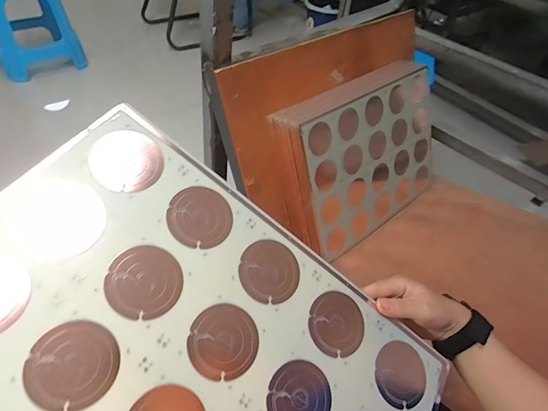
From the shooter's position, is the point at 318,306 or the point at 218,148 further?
the point at 218,148

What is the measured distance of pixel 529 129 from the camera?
1.674m

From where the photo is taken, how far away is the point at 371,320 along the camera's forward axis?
0.392 meters

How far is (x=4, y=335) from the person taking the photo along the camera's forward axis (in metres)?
0.275

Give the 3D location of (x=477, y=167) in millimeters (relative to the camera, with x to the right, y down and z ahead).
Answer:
(561, -103, 1014)

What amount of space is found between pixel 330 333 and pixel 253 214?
14.4 cm

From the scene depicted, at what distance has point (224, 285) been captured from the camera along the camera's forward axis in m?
0.348

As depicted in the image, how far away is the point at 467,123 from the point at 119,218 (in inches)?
74.77

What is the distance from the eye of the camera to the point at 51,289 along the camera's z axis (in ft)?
0.971

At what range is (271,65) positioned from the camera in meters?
0.668

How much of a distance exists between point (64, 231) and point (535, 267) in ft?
2.919

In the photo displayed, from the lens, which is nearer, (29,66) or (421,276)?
(421,276)

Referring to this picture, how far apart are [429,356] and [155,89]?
2.521 meters

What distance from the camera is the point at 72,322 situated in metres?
0.292

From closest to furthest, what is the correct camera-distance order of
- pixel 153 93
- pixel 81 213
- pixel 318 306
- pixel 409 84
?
pixel 81 213, pixel 318 306, pixel 409 84, pixel 153 93

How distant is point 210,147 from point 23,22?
65.47 inches

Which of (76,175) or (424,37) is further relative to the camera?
(424,37)

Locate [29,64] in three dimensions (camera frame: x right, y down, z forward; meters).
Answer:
(-1.110, -0.639, 1.668)

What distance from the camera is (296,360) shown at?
348 mm

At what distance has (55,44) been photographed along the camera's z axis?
1.680 m

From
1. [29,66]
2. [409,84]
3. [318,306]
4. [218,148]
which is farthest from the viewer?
[29,66]

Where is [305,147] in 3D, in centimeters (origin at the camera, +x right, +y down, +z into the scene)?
(5.9, -10.9, 69.5)

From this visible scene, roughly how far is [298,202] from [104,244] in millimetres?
482
